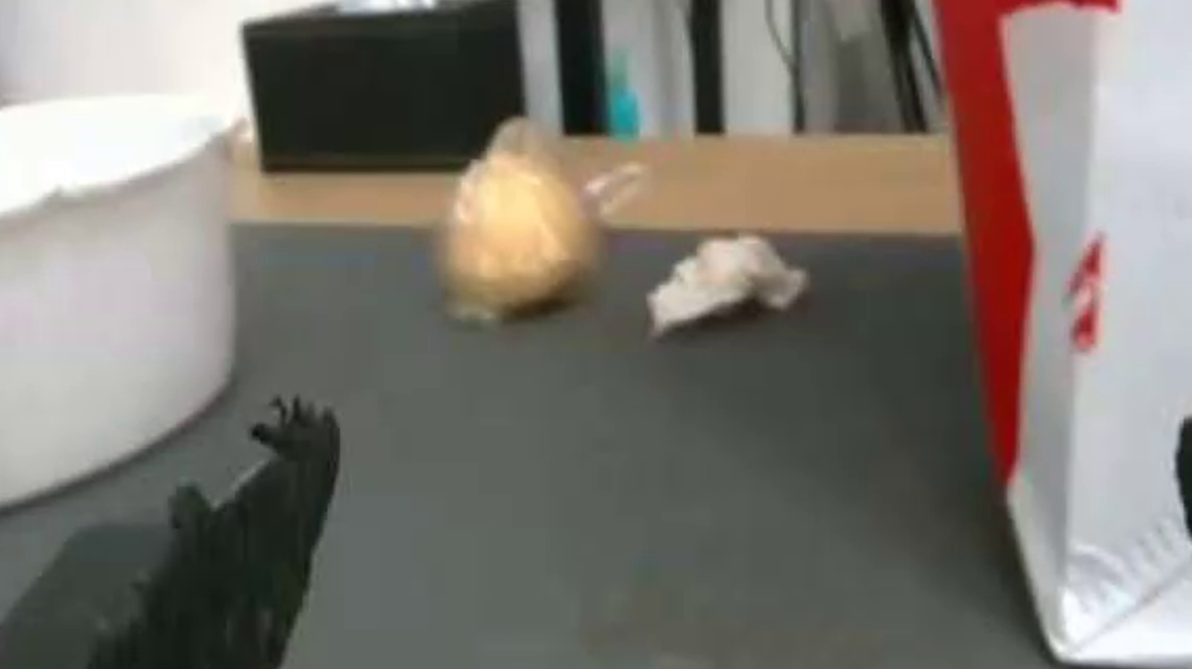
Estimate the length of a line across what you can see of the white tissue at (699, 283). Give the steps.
Actual size ≈ 7.1 cm
Endpoints: (649, 295), (786, 265)
Apparent size = sqrt((786 - 649)^2 + (295 - 265)^2) = 140 px
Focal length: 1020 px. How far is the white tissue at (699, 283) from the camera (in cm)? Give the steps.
Depth = focal length * actual size / apparent size = 1020 * 7.1 / 140 = 51.7 cm
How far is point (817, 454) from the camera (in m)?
0.40
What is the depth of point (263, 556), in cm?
10.6
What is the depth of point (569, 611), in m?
0.33
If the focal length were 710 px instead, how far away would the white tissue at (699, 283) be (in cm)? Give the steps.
Depth = focal length * actual size / apparent size = 710 * 7.1 / 140 = 36.0 cm
